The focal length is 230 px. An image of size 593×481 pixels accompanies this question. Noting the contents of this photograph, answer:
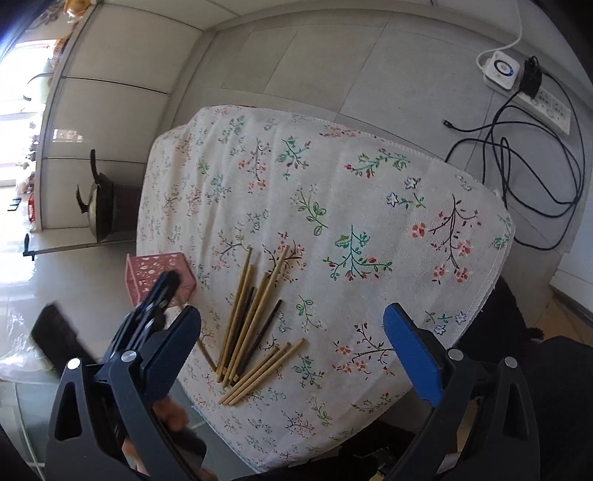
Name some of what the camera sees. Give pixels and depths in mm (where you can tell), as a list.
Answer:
- dark kettle (100,204): 703 mm
- floral cloth (334,207): 184 mm
- power strip (547,110)

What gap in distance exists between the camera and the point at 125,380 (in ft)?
0.159

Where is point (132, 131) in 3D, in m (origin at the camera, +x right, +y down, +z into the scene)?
(-0.822, -0.580, 0.846)

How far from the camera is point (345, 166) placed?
17.4 cm

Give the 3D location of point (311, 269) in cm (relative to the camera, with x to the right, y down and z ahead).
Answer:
(1.6, 2.2, 20.4)

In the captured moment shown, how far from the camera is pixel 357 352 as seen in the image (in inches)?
6.93

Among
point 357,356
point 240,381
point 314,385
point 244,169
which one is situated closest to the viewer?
point 357,356

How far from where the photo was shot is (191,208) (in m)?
0.333

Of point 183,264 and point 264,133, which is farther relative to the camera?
point 183,264

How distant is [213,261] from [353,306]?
0.200m

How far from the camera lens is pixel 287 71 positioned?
1.725ft

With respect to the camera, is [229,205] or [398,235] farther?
[229,205]

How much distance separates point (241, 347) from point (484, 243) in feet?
0.922

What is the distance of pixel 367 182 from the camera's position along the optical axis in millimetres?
163

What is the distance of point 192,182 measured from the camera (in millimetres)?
329

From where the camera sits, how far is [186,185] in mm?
344

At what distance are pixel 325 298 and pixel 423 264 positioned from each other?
0.089m

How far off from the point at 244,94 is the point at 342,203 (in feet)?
2.280
